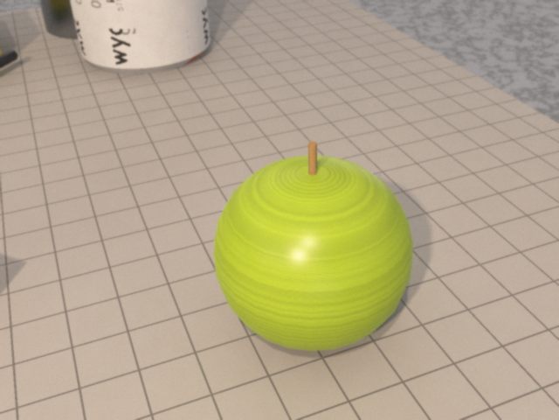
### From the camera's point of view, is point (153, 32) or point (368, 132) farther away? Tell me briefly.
Point (153, 32) lies farther out.

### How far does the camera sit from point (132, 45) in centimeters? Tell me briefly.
About 39.7 cm.

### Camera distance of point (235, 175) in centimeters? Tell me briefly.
Point (235, 175) sits about 30.7 cm away.

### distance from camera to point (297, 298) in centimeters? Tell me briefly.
18.0 cm.

